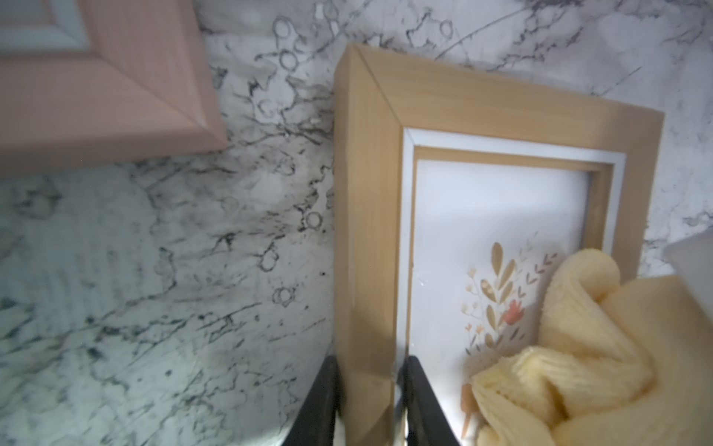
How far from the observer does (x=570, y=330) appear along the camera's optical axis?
0.323 feet

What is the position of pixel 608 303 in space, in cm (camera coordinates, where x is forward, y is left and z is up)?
(10.1, -9.9, -2.9)

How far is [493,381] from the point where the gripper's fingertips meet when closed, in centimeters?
5.1

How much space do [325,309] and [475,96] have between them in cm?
8.1

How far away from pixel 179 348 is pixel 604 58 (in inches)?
7.61

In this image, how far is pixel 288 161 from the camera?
7.6cm

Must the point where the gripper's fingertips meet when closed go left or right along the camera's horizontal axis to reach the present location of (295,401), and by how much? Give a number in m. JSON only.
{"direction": "left", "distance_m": 0.025}

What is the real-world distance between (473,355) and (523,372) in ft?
0.058

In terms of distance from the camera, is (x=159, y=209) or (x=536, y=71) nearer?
(x=159, y=209)

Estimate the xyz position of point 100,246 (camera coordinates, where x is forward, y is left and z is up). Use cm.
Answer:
(6.6, 7.0, -0.5)

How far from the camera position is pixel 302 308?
8.5 centimetres

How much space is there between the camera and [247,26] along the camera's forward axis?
0.221 ft

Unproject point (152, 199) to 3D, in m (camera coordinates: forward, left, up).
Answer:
(0.068, 0.057, 0.007)

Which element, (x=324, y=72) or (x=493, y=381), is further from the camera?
(x=493, y=381)

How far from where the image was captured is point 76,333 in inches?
2.65

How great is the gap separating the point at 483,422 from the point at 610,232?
0.305 feet

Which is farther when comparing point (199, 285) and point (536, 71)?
point (536, 71)

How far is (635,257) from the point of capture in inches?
4.39

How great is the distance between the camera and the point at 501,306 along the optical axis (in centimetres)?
10.5

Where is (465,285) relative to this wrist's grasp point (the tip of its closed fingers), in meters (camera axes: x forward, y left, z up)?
(0.002, -0.040, 0.029)

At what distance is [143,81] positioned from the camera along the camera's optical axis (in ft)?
0.170

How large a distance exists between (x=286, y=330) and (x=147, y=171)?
0.060 meters

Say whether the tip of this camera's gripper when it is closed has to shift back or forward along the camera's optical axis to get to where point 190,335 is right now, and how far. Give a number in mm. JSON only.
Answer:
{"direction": "back", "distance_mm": 19}

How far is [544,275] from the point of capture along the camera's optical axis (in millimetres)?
111

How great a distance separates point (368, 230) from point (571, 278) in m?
0.093
